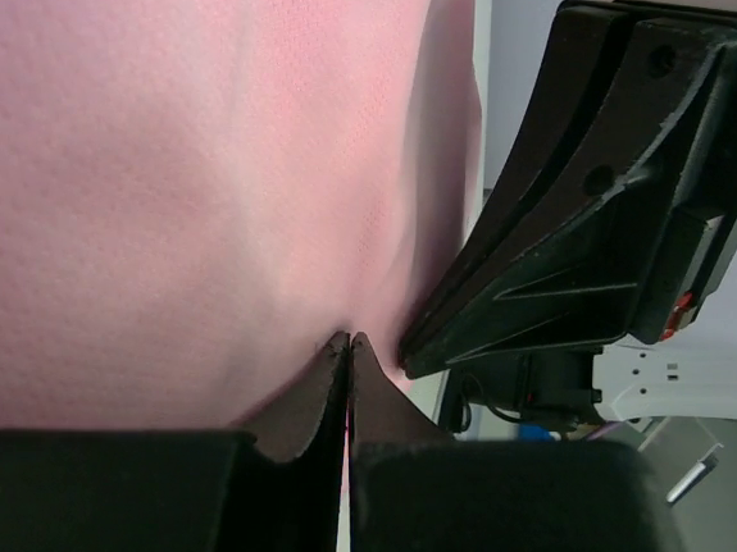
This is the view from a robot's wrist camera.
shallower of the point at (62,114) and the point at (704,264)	The point at (62,114).
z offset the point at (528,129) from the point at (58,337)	9 cm.
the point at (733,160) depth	14 cm.
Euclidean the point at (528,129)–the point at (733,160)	6 cm.
